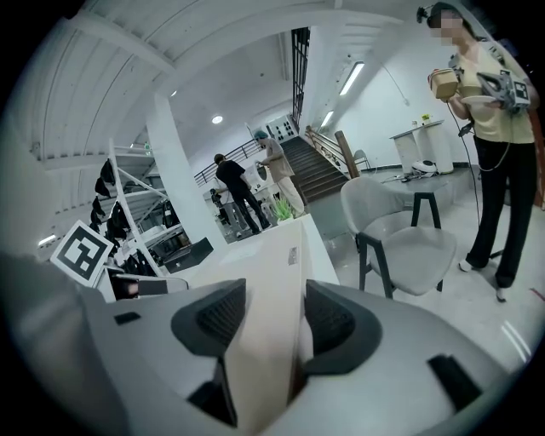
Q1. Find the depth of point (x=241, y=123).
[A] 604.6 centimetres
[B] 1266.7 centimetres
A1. [A] 604.6 centimetres

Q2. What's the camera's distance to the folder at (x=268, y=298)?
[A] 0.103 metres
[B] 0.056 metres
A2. [A] 0.103 metres

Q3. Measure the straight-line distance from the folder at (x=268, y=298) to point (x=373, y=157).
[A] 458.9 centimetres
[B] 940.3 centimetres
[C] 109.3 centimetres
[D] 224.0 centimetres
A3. [A] 458.9 centimetres

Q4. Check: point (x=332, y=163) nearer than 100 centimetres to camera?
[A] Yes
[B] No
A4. [B] No

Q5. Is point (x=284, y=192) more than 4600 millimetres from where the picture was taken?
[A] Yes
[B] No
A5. [B] No

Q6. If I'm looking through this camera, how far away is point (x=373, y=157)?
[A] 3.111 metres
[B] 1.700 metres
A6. [A] 3.111 metres

